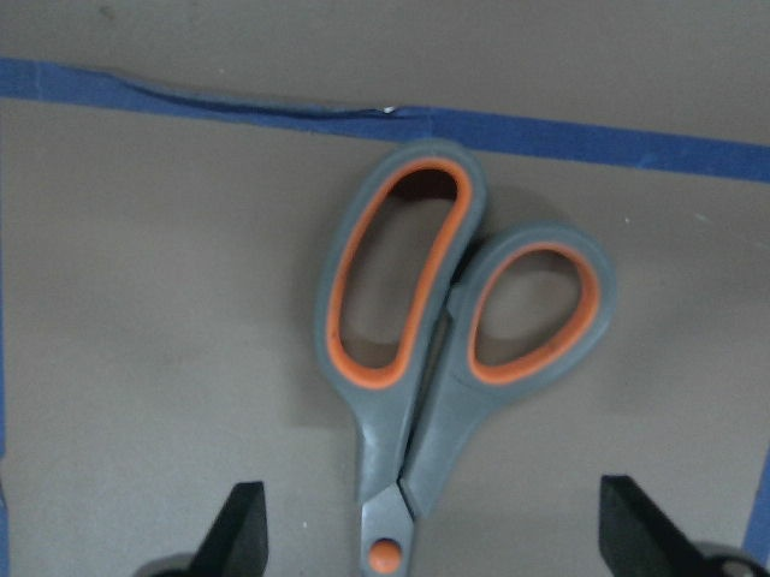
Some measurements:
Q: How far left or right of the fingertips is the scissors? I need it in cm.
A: Left by 0.8 centimetres
